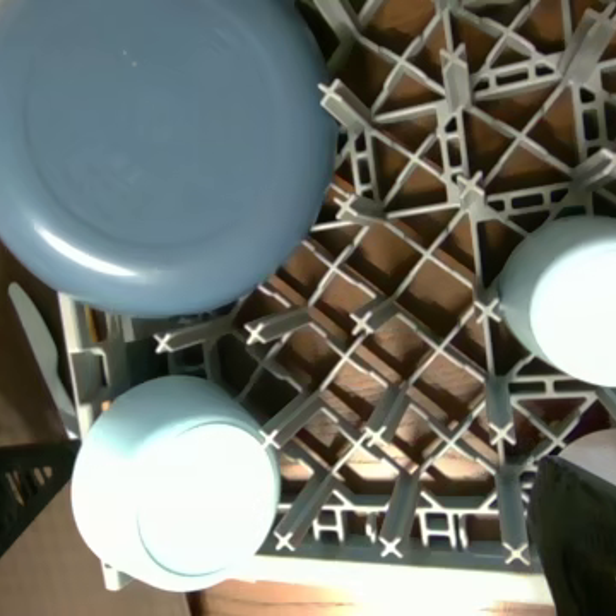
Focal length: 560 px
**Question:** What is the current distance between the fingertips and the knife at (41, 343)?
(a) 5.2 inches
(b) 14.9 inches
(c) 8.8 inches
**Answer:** b

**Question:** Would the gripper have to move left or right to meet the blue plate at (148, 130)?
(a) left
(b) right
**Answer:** a

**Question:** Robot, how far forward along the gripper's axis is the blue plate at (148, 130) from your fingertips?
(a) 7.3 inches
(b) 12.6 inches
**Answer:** a

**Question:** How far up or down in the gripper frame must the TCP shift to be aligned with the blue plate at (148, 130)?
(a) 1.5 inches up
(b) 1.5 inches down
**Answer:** a

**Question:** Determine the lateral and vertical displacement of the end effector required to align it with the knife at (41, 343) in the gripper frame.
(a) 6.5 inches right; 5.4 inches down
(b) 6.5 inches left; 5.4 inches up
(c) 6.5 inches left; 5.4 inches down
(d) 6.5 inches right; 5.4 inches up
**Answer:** c

